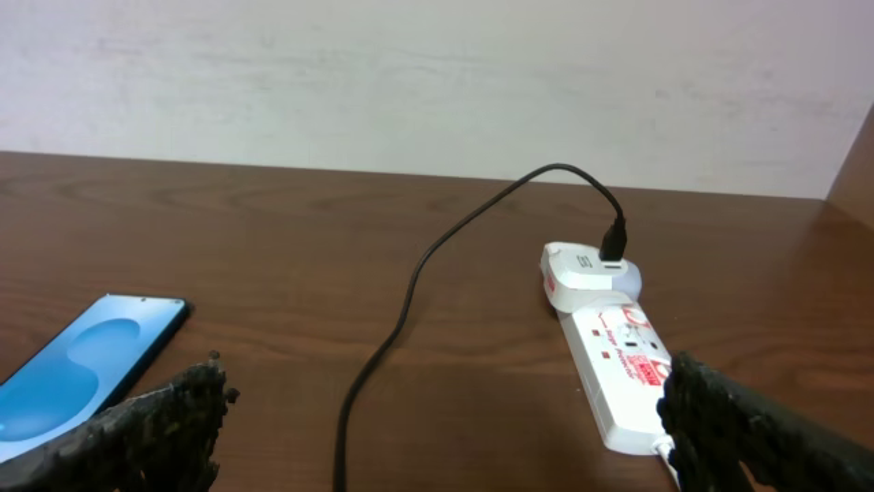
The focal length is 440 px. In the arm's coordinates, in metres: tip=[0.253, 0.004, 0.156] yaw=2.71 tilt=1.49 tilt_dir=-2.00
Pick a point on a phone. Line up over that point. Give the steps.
Phone: at (86, 368)
Where the gripper would land: below the picture
Error right in the picture ~ -0.225 m
Error up in the picture ~ 0.144 m
Picture right, in the arm's axes = (cos(yaw), sin(yaw)) = (cos(2.71), sin(2.71)) = (-0.908, 0.418)
Picture up, in the arm's axes = (-sin(yaw), cos(yaw)) = (-0.418, -0.908)
Move = error right * picture right + error up * picture up = -0.225 * (-0.908, 0.418) + 0.144 * (-0.418, -0.908) = (0.144, -0.225) m
Target = tip + move = (0.253, 0.004) + (0.144, -0.225) = (0.397, -0.221) m
Distance to move = sqrt(0.144**2 + (-0.225)**2) = 0.267 m
Lined up already (within 0.02 m)? 0.267 >= 0.02, so no
